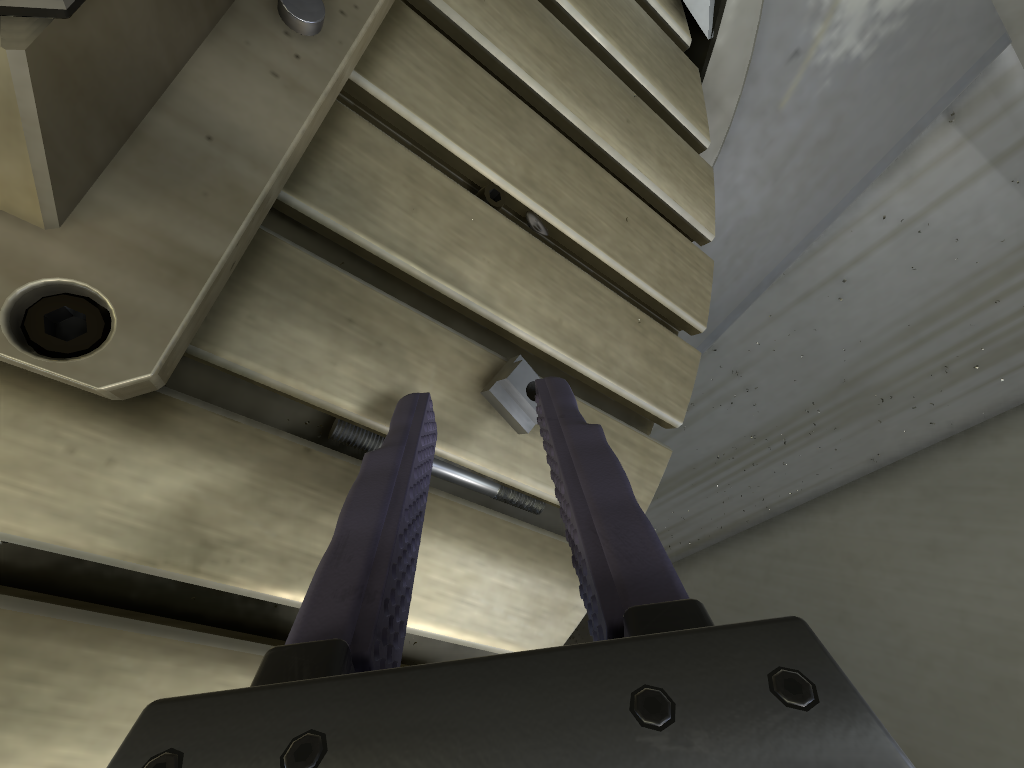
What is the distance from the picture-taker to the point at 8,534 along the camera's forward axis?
123mm

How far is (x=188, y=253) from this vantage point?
0.134 meters

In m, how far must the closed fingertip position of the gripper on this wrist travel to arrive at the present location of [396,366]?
0.040

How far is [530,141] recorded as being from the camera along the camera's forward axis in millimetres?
233

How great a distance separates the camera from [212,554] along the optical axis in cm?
14.5

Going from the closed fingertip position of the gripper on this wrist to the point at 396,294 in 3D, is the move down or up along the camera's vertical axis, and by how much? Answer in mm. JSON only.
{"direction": "up", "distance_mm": 47}

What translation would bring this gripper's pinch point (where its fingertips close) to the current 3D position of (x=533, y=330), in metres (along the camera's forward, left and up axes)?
(0.050, -0.019, 0.032)

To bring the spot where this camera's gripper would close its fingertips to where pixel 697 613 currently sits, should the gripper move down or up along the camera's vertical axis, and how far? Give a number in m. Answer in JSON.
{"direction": "down", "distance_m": 0.026}

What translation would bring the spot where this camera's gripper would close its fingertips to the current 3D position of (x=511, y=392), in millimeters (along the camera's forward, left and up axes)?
(26, -9, 5)

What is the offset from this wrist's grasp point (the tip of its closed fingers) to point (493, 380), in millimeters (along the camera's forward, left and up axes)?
(32, -2, 9)

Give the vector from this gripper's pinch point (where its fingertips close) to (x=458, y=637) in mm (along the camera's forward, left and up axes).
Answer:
(12, 11, -87)

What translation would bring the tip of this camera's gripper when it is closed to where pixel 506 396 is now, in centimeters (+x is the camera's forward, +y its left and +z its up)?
(2.8, -0.7, 0.3)

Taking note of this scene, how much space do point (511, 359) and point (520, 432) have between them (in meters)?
0.032

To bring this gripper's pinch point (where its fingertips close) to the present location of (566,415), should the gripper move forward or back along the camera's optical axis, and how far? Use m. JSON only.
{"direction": "back", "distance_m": 0.032}

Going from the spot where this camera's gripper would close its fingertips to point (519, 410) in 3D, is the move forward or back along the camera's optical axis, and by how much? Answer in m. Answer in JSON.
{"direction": "forward", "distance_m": 0.030}

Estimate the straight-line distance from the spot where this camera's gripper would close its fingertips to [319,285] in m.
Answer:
0.074

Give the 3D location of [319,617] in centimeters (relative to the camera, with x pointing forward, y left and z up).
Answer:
(7.9, 3.2, -3.8)

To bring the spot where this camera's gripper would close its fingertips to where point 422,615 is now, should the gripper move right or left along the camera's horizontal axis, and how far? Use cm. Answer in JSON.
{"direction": "left", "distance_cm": 2.3}

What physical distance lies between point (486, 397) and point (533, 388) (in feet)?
0.066

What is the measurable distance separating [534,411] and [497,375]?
23mm
